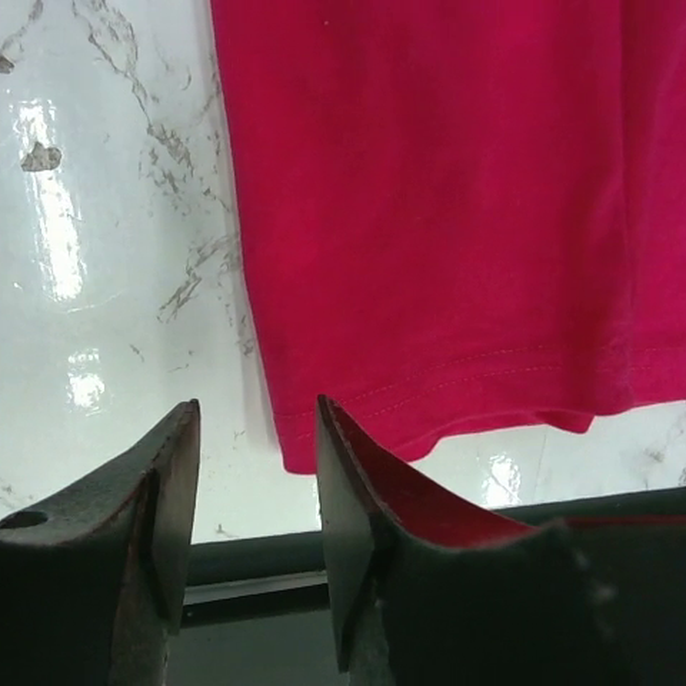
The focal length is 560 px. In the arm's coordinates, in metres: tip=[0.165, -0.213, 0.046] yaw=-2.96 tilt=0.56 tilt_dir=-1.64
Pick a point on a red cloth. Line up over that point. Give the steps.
Red cloth: at (473, 179)
Spot straight below the gripper: (238, 364)
Gap right in the picture ≈ 0.071 m
Gap up in the picture ≈ 0.058 m
Picture right, in the arm's axes = (cos(yaw), sin(yaw)) = (cos(-2.96), sin(-2.96)) = (-0.984, -0.181)
Picture up, in the arm's axes = (-sin(yaw), cos(yaw)) = (0.181, -0.984)
Move = gap right × picture right + gap up × picture up = 0.071 × (-0.984, -0.181) + 0.058 × (0.181, -0.984) = (-0.059, -0.070) m
Goal = tip + move = (0.165, -0.213) + (-0.059, -0.070) = (0.106, -0.283) m
Length of the move = √((-0.059)² + (-0.070)²) = 0.092 m
Lined up already (within 0.02 m)? 0.092 ≥ 0.02, so no
